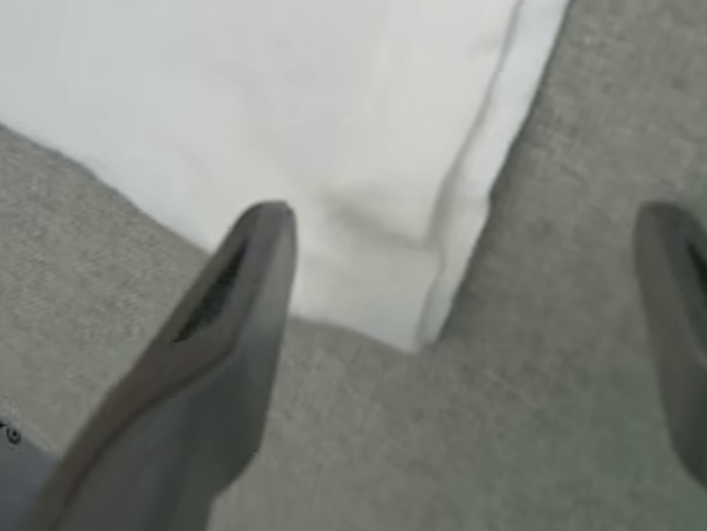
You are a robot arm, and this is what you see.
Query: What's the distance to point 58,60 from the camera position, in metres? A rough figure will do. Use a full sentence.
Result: Point 58,60 sits 0.14 m from the camera.
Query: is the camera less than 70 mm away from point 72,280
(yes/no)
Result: No.
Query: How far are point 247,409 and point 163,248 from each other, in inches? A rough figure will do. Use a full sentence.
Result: The real-world distance between point 247,409 and point 163,248 is approximately 2 in.
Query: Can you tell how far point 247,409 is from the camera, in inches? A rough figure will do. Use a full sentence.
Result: From where the picture was taken, point 247,409 is about 3 in away.
